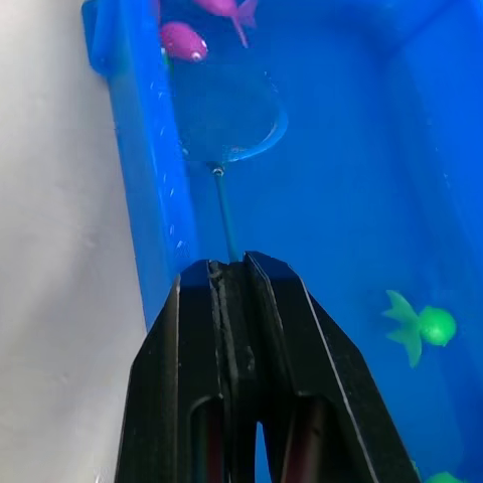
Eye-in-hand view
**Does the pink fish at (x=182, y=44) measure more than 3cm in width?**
no

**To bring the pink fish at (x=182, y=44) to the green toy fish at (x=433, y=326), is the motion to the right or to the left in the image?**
right

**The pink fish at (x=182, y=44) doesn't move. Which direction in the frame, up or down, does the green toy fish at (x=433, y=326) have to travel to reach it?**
up

